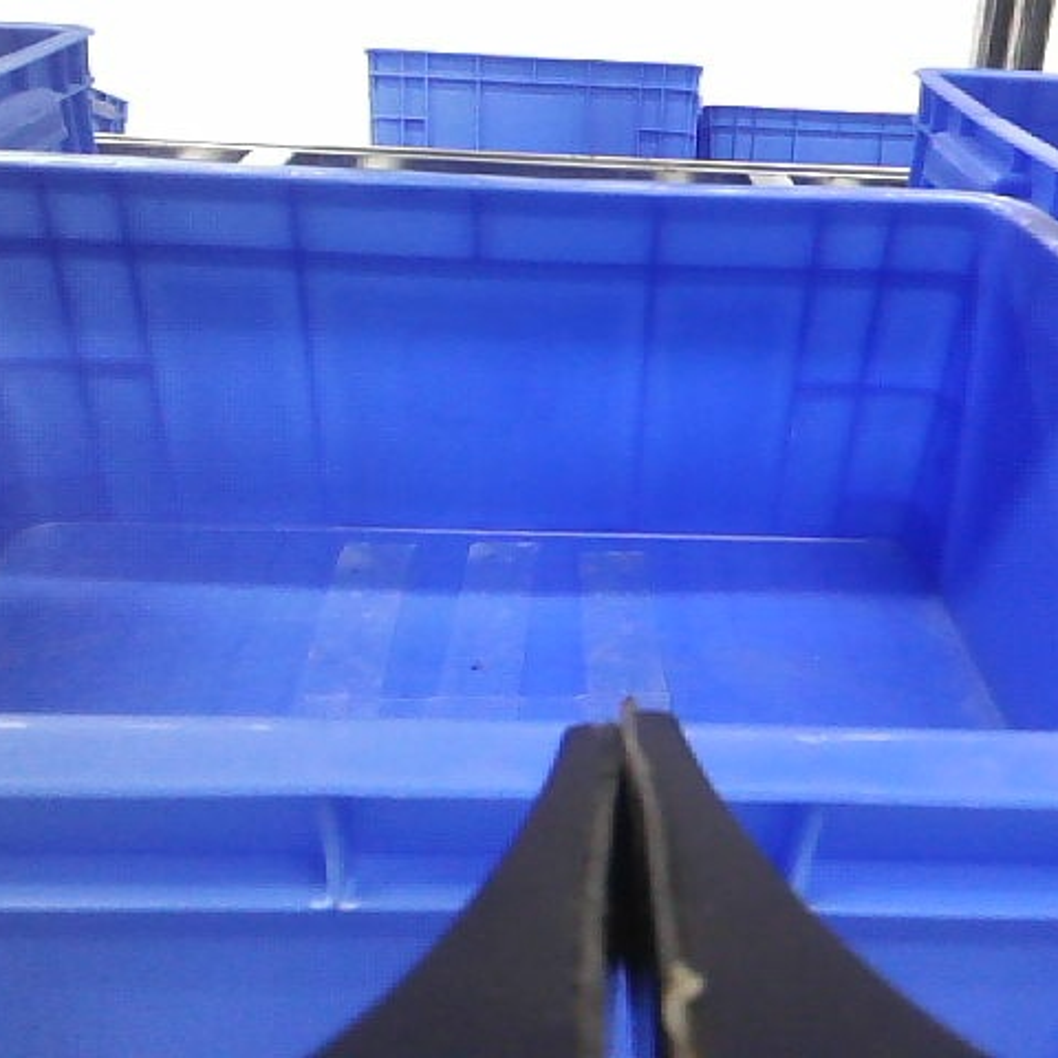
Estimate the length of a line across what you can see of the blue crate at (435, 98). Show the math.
Real size ≈ 42.7 cm
Opposite edges: (371, 96), (697, 113)
Size in the image = √((697 - 371)² + (113 - 96)²) = 326 px
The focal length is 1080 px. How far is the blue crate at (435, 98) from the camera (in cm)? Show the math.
Distance = focal length · real size / size in the image = 1080 · 42.7 / 326 = 141.5 cm
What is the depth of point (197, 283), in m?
0.429
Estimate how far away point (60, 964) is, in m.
0.174
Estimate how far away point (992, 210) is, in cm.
42.1
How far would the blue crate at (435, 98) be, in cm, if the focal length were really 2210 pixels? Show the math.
Distance = focal length · real size / size in the image = 2210 · 42.7 / 326 = 289.5 cm
